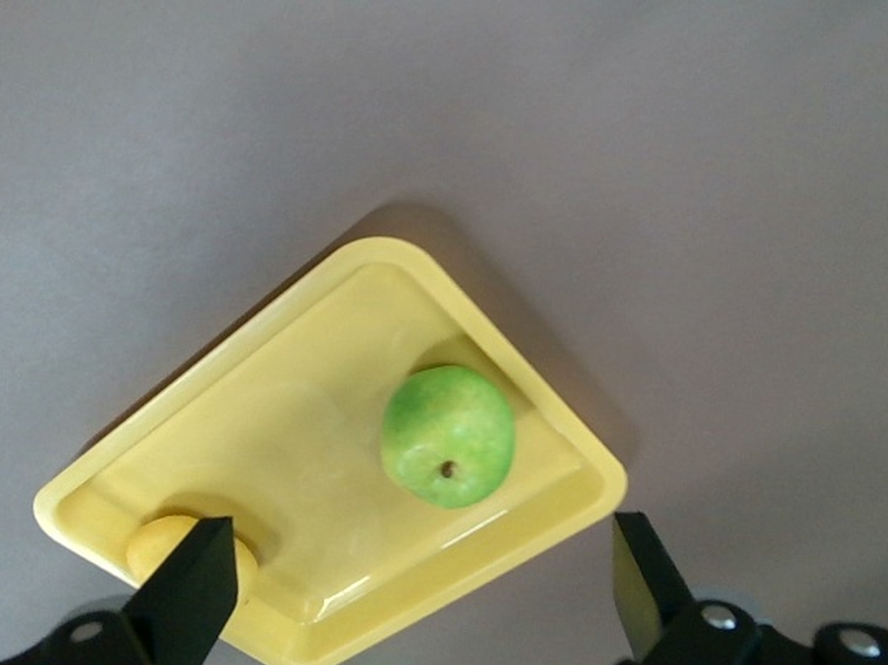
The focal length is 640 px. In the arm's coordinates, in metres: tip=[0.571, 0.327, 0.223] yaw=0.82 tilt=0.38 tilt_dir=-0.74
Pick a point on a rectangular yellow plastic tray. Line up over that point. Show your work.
Rectangular yellow plastic tray: at (262, 435)
Spot straight below the gripper: (439, 209)
Error right in the picture ≈ -0.125 m
Error up in the picture ≈ -0.159 m
Picture right, in the arm's axes = (cos(yaw), sin(yaw)) = (cos(0.82), sin(0.82)) = (0.682, 0.731)
Picture up, in the arm's axes = (-sin(yaw), cos(yaw)) = (-0.731, 0.682)
Move = error right × picture right + error up × picture up = -0.125 × (0.682, 0.731) + (-0.159) × (-0.731, 0.682) = (0.031, -0.200) m
Target = tip + move = (0.571, 0.327) + (0.031, -0.200) = (0.602, 0.127) m
Distance to move = √(0.031² + (-0.200)²) = 0.202 m
Lined up before the move (within 0.02 m)? 0.202 ≥ 0.02, so no
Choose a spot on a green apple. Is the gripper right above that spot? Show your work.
Green apple: at (450, 419)
Spot straight below the gripper: (439, 209)
Error right in the picture ≈ 0.004 m
Error up in the picture ≈ -0.098 m
Picture right, in the arm's axes = (cos(yaw), sin(yaw)) = (cos(0.82), sin(0.82)) = (0.682, 0.731)
Picture up, in the arm's axes = (-sin(yaw), cos(yaw)) = (-0.731, 0.682)
Move = error right × picture right + error up × picture up = 0.004 × (0.682, 0.731) + (-0.098) × (-0.731, 0.682) = (0.074, -0.064) m
Target = tip + move = (0.571, 0.327) + (0.074, -0.064) = (0.645, 0.263) m
Distance to move = √(0.074² + (-0.064)²) = 0.098 m
Lined up (within 0.02 m)? 0.098 ≥ 0.02, so no
